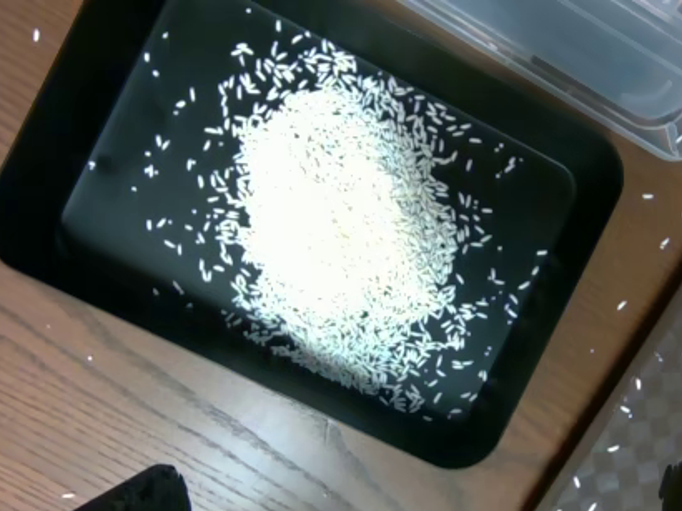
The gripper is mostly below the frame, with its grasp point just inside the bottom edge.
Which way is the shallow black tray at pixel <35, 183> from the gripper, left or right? Left.
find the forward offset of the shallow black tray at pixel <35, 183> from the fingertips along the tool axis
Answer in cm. 19.1 cm.
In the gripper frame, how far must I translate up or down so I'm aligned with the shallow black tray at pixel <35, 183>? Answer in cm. Up: 0.8 cm.
